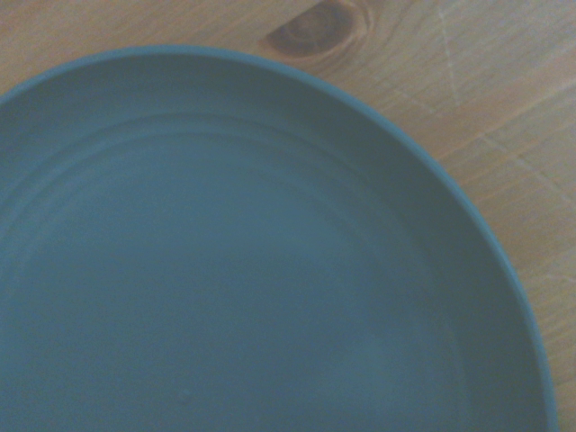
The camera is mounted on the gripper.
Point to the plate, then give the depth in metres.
(225, 271), 0.166 metres

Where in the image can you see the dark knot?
(314, 27)

